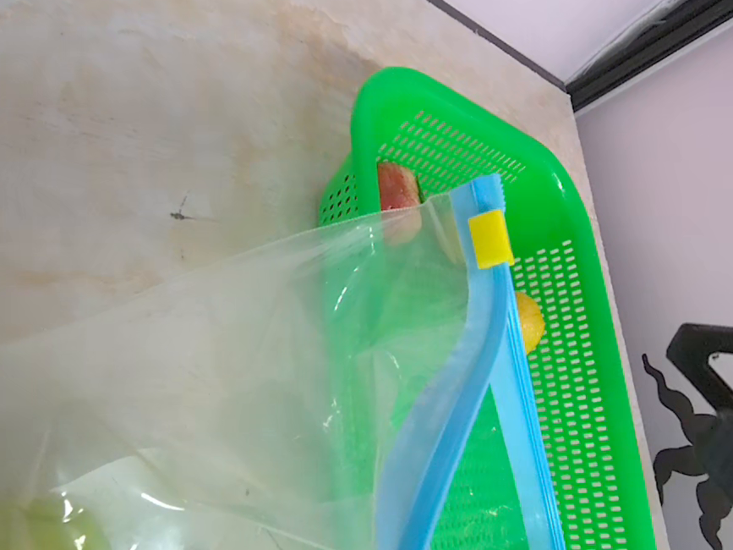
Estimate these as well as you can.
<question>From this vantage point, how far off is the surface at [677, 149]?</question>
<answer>0.736 meters.</answer>
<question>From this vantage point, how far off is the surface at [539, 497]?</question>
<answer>0.112 meters.</answer>
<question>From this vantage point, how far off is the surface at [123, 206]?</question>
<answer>0.331 meters.</answer>
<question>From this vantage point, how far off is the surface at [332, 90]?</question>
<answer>0.477 meters.</answer>
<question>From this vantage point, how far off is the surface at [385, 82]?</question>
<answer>0.362 meters.</answer>
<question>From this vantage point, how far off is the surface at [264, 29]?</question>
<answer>0.447 meters.</answer>
